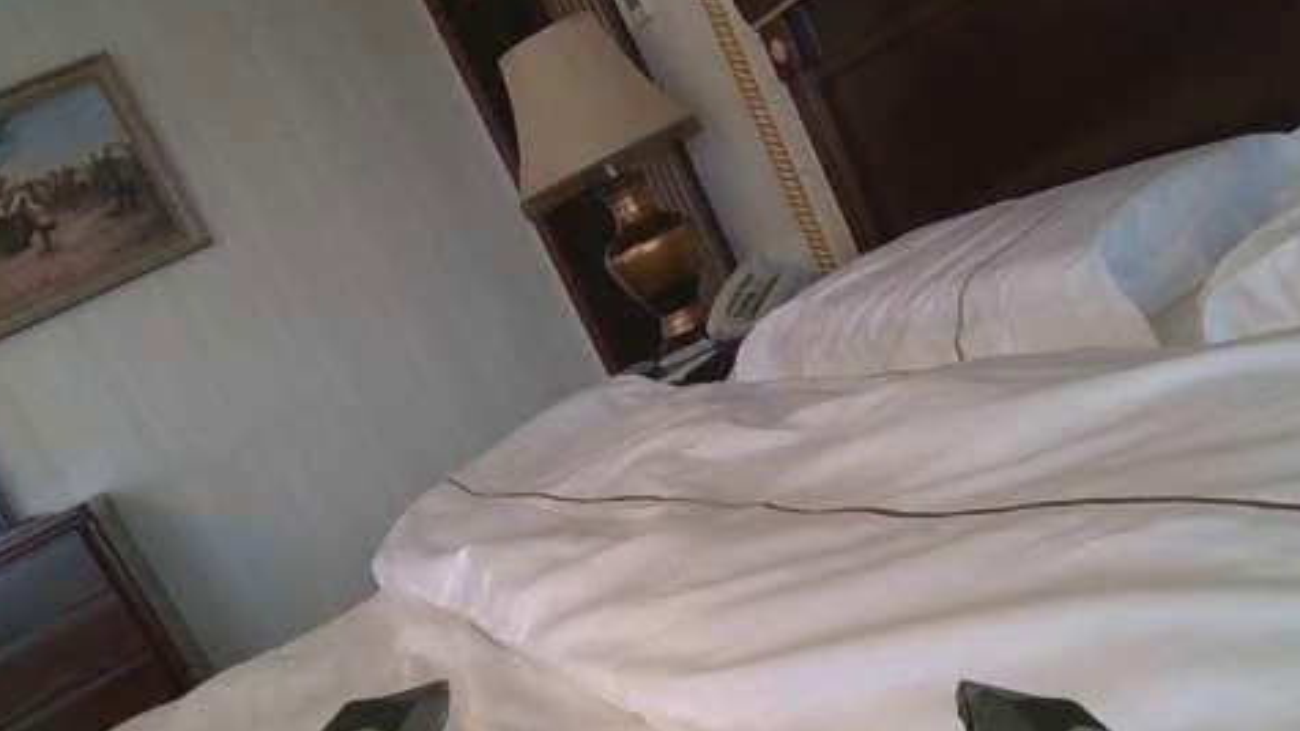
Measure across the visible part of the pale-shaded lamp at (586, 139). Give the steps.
Real size ≈ 57.6 cm
Edge pixels: (504, 56), (697, 250)
Apparent size = √((697 - 504)² + (250 - 56)²) = 274 px
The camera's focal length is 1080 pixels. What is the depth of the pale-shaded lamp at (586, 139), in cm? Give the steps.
Distance from the camera = focal length × real size / apparent size = 1080 × 57.6 / 274 = 227.0 cm
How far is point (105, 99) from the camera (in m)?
3.067
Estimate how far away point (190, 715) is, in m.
1.250
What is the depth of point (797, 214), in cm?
219.0
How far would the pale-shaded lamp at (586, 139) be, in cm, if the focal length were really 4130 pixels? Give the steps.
Distance from the camera = focal length × real size / apparent size = 4130 × 57.6 / 274 = 868.2 cm
